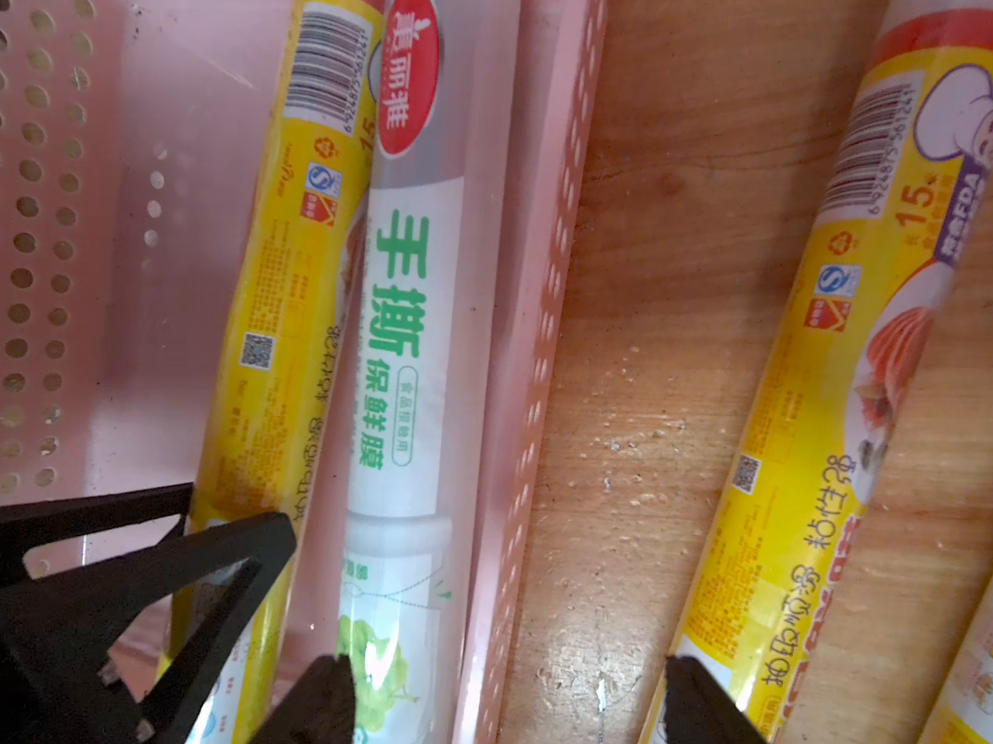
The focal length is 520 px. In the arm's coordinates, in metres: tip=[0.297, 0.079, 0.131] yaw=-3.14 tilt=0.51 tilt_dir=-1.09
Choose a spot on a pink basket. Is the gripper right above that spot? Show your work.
Pink basket: at (77, 77)
Going straight down, the gripper lands at: (595, 525)
Gap right in the picture: about -0.233 m
Gap up in the picture: about 0.180 m
Picture right, in the arm's axes = (cos(yaw), sin(yaw)) = (cos(-3.14), sin(-3.14)) = (-1.000, -0.002)
Picture up, in the arm's axes = (-sin(yaw), cos(yaw)) = (0.002, -1.000)
Move = gap right * picture right + gap up * picture up = -0.233 * (-1.000, -0.002) + 0.180 * (0.002, -1.000) = (0.233, -0.180) m
Goal = tip + move = (0.297, 0.079) + (0.233, -0.180) = (0.530, -0.101) m
Length of the move = sqrt(0.233^2 + (-0.180)^2) = 0.294 m
Lined up (within 0.02 m)? 0.294 >= 0.02, so no
